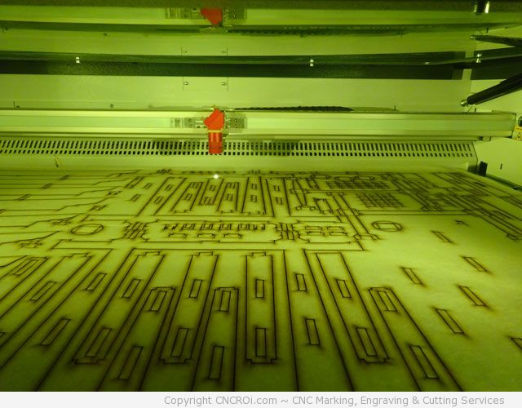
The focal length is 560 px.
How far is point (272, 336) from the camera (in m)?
0.688
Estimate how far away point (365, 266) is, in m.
0.866
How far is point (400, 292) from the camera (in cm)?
78.7
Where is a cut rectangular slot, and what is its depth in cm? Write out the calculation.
Location: (130, 362)
Endpoints: (122, 379), (139, 346)
Size in pixels = √((139 - 122)² + (379 - 346)²) = 37 px
True size ≈ 4.2 cm
Depth = focal length × true size / size in pixels = 560 × 4.2 / 37 = 63.6 cm
